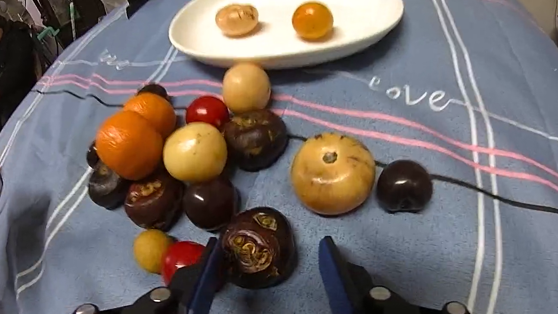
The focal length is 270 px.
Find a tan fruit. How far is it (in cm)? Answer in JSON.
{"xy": [333, 168], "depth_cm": 12.9}
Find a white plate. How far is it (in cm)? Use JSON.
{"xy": [366, 7], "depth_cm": 23.8}
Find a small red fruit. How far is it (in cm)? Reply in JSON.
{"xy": [211, 110], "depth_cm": 17.8}
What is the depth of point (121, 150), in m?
0.14
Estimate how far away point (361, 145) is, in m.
0.14
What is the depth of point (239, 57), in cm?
18.3
